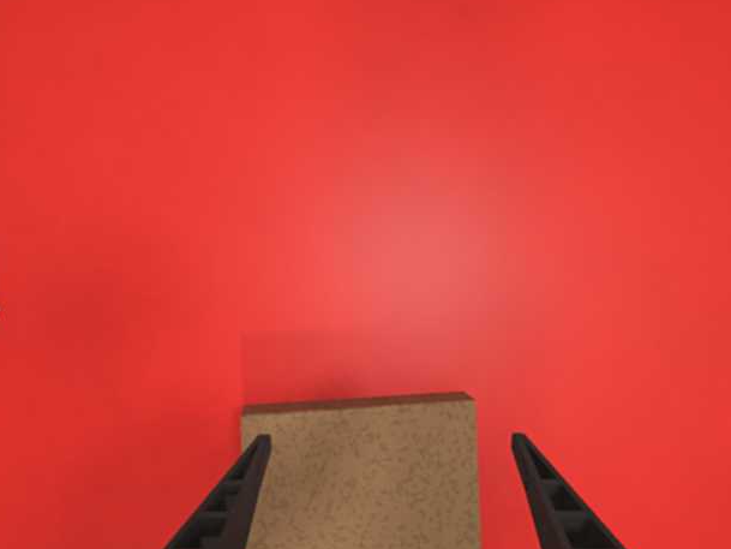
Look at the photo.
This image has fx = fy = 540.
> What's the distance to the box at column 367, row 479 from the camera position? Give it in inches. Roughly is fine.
11
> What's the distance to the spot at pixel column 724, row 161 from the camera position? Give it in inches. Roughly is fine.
13
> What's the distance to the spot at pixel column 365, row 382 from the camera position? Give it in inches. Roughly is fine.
12
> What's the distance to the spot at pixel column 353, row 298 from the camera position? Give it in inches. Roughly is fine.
12
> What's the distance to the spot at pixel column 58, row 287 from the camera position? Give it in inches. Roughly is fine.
12
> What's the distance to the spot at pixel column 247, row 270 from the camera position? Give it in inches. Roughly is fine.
12
